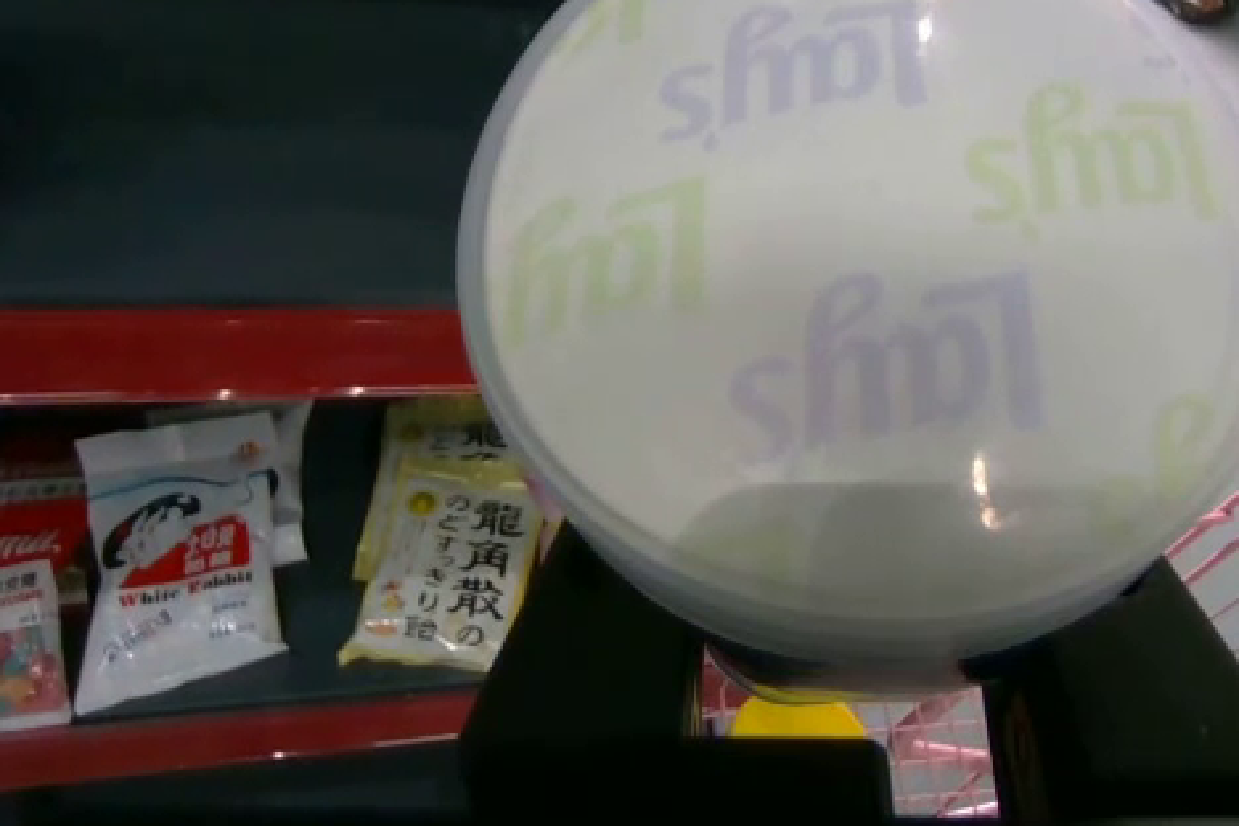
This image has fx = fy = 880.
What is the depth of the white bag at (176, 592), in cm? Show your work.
True size ≈ 20.5 cm
Edge pixels: (169, 428), (180, 684)
Size in the image = √((180 − 169)² + (684 − 428)²) = 256 px
Distance from the camera = focal length × true size / size in the image = 880 × 20.5 / 256 = 70.5 cm
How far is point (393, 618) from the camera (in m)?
0.68
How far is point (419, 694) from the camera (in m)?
0.67
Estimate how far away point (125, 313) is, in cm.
35.3
